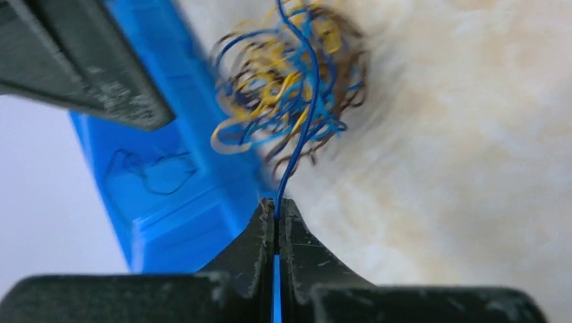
nearest pick (the spot at pixel 220,74, the spot at pixel 452,305) = spot at pixel 452,305
the spot at pixel 147,58 camera range (inches) = 12.7
the spot at pixel 501,306 vs the spot at pixel 125,204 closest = spot at pixel 501,306
the spot at pixel 284,239 distance from lens (inches) = 4.0
estimated depth of the spot at pixel 167,163 (inches) = 19.7
the spot at pixel 125,204 ↔ the spot at pixel 167,163 distance (inches) = 3.0
